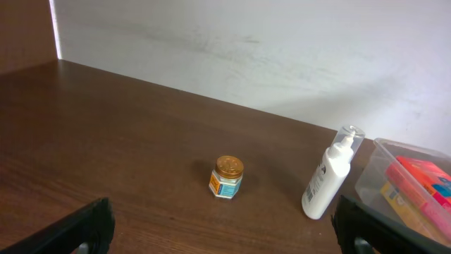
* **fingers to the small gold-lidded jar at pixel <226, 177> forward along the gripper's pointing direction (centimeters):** 17.9
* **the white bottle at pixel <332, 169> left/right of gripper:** right
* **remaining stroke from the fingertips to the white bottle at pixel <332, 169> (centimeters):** 16.7
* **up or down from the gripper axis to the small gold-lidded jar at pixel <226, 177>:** down
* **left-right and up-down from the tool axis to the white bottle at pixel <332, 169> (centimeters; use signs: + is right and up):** (13.5, -10.3)
